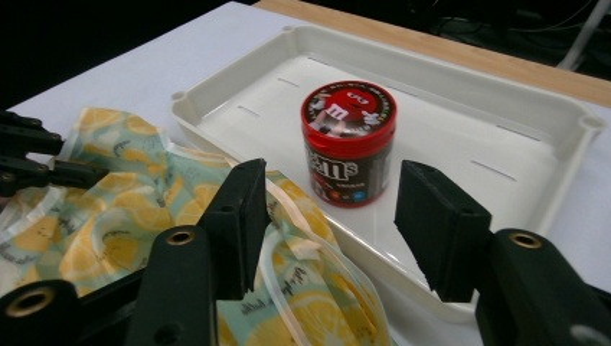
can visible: Y
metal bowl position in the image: Not in the image
